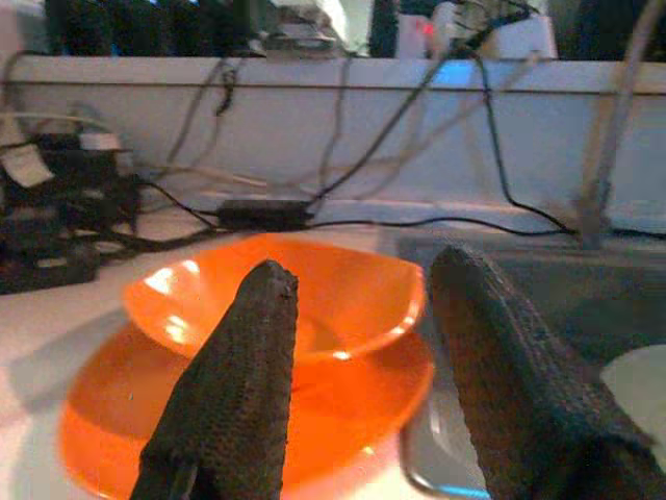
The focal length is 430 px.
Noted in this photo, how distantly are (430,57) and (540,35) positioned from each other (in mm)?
143

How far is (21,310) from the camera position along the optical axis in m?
0.38

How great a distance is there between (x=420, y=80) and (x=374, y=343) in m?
0.44

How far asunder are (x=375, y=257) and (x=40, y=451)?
25.0 cm

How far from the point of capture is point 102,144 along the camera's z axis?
605 mm

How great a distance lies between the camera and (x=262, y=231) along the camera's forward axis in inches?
23.79

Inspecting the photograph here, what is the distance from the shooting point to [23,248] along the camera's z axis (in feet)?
1.37

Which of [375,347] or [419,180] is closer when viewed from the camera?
[375,347]

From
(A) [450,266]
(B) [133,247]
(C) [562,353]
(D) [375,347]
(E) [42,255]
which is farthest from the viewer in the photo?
(B) [133,247]

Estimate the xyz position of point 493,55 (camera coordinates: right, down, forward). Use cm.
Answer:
(20.1, -25.4, 54.1)

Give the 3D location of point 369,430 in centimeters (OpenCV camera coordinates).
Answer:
(1.7, 9.9, 23.3)

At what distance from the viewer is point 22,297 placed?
41.0cm

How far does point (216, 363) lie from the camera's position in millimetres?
67

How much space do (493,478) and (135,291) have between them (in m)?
0.26

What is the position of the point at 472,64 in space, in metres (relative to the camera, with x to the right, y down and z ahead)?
(0.176, -0.247, 0.548)

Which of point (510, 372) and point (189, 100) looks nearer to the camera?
point (510, 372)

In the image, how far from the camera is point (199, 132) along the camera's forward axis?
2.115 ft

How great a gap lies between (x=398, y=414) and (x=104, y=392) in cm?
17.8

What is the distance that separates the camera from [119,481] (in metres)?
0.20

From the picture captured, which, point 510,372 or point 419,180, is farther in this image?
point 419,180

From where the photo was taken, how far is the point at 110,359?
28.1 cm

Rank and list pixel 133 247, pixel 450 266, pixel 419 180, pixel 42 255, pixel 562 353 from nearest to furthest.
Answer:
pixel 562 353 → pixel 450 266 → pixel 42 255 → pixel 133 247 → pixel 419 180

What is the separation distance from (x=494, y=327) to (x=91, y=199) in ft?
2.14
